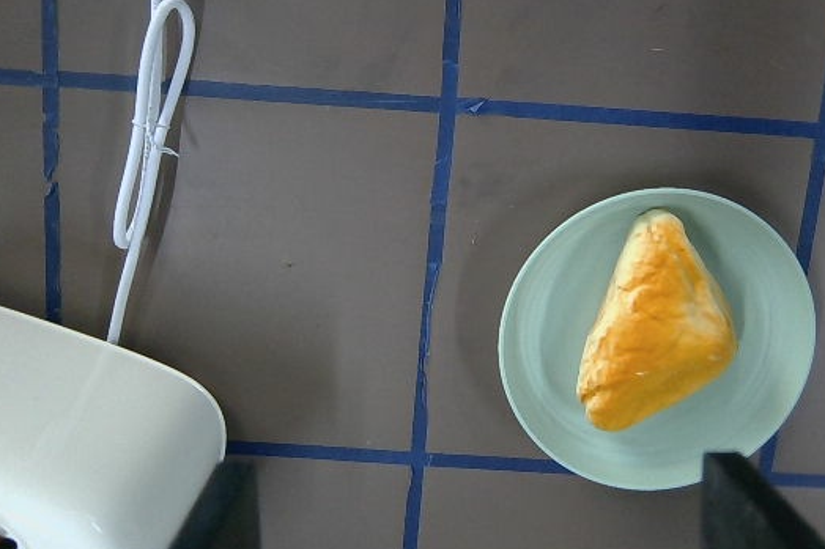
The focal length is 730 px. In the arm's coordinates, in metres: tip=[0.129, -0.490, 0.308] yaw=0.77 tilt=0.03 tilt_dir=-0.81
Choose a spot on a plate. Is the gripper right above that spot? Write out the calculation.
Plate: at (559, 290)
Where the gripper would land: (441, 239)
Error right in the image ≈ 0.075 m
Error up in the image ≈ -0.033 m
Image right, in the arm's axes = (cos(yaw), sin(yaw)) = (cos(0.77), sin(0.77)) = (0.718, 0.696)
Image up, in the arm's axes = (-sin(yaw), cos(yaw)) = (-0.696, 0.718)
Move = error right · image right + error up · image up = 0.075 · (0.718, 0.696) + (-0.033) · (-0.696, 0.718) = (0.077, 0.029) m
Goal = tip + move = (0.129, -0.490) + (0.077, 0.029) = (0.206, -0.461) m
Distance to move = √(0.077² + 0.029²) = 0.082 m
Lined up (within 0.02 m)? 0.082 ≥ 0.02, so no
